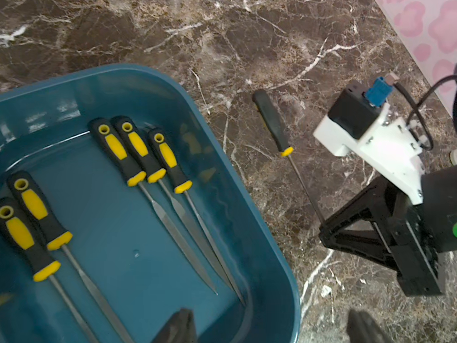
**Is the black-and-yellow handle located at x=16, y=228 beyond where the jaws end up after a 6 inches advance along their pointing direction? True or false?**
false

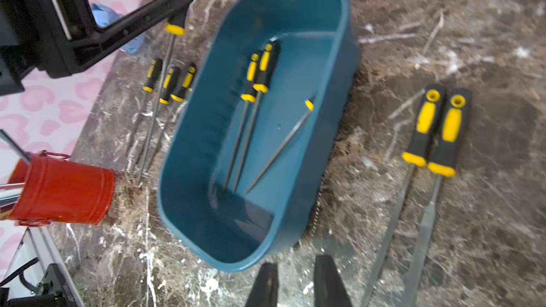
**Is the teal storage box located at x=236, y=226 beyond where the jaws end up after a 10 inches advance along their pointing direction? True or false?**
false

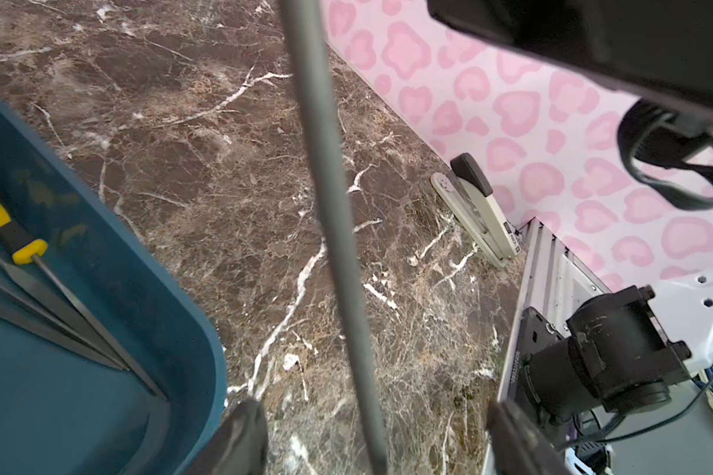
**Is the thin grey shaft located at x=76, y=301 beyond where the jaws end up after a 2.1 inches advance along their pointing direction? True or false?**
true

